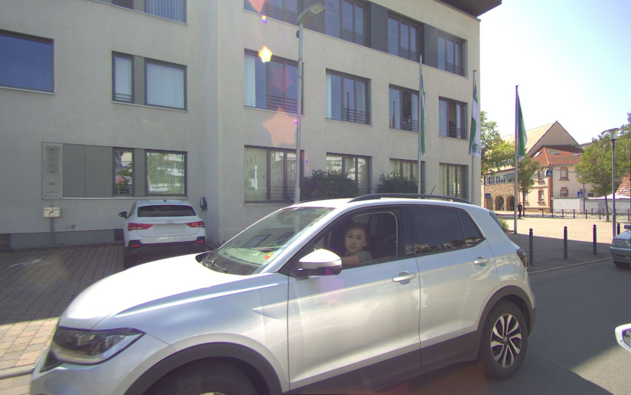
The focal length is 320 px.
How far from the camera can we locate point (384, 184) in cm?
1259

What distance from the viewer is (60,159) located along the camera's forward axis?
1067cm

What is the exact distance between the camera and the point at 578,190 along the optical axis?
145 feet

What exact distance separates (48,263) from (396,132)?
1308 cm

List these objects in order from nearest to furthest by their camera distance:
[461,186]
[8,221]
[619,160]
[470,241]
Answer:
1. [470,241]
2. [8,221]
3. [461,186]
4. [619,160]

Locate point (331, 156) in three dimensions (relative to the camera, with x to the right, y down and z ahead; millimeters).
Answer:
(574, -1756, 13594)

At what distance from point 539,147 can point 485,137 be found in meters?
11.0

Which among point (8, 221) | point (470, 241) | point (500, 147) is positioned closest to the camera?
point (470, 241)

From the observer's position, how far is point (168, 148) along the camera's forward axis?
491 inches

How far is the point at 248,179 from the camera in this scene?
11.8 meters

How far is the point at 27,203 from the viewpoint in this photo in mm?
10257

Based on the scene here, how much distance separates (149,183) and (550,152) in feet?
202

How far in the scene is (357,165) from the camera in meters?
14.3

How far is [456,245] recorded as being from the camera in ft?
8.80

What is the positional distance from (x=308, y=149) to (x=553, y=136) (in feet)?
208

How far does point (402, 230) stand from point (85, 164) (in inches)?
475

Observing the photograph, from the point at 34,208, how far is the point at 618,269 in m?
16.3

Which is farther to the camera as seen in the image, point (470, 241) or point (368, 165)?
point (368, 165)

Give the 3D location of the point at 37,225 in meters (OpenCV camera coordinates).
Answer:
(-9.00, 0.78, 10.38)

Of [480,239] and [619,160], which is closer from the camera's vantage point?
[480,239]

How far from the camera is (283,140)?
471 inches

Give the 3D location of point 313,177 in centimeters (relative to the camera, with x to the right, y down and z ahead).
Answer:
(-15, -70, 1068)
